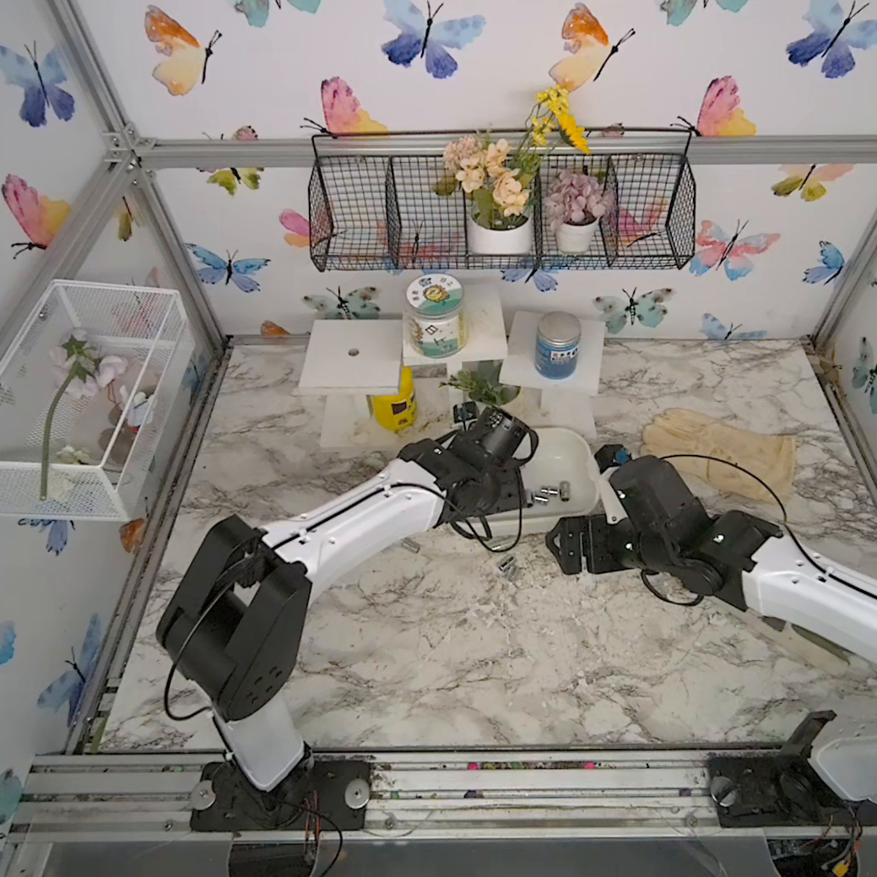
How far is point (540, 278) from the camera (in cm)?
117.2
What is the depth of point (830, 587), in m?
0.519
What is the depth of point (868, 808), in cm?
74.0
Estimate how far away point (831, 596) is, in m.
0.516
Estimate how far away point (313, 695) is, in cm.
83.3
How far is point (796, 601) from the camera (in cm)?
53.2
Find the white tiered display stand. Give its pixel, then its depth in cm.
(344, 364), 99.2 cm
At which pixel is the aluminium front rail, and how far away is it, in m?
(412, 798), 0.762 m
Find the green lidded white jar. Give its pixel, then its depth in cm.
(435, 301), 84.1 cm
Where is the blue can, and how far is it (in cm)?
(556, 338), 90.6 cm
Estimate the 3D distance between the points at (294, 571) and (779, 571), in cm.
40.0
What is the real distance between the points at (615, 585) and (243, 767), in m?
0.533
